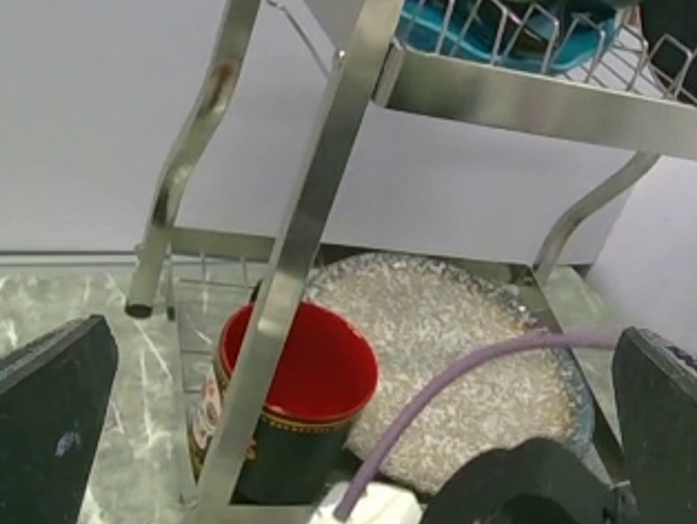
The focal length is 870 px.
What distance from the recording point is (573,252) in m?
1.09

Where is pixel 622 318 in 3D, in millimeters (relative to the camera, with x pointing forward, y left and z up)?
(1005, -322, -66)

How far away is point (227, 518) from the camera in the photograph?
569mm

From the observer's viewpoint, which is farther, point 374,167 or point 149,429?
point 374,167

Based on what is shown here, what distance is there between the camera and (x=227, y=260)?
80.1cm

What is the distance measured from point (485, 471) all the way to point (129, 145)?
514 mm

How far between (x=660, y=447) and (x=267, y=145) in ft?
2.35

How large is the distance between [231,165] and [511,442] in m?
0.35

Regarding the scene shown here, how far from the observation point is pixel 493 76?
0.40 metres

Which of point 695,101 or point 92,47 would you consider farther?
point 92,47

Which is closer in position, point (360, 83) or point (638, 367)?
point (638, 367)

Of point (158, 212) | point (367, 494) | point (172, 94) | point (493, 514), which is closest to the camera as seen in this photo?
point (493, 514)

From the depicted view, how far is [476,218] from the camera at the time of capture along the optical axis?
98.9cm

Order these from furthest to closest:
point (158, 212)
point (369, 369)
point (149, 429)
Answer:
point (158, 212), point (149, 429), point (369, 369)

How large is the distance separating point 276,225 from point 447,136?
0.662ft

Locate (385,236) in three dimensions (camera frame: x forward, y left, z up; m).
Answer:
(0.955, -0.041, 0.028)

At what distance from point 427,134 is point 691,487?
802mm

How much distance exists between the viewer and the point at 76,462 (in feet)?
0.45

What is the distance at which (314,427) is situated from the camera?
1.720 feet

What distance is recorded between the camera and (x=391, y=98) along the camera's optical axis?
392mm

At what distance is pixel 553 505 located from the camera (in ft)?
1.06

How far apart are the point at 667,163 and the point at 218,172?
1.735ft

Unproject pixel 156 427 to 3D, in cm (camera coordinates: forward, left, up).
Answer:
(65.6, 14.1, -12.2)
